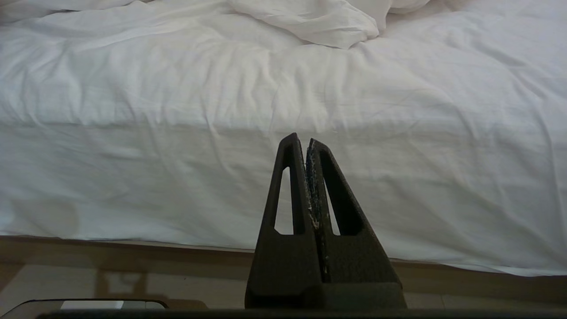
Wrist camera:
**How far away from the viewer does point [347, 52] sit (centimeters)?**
35.7

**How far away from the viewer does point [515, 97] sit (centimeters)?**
30.5

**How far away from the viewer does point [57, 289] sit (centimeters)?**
71.5

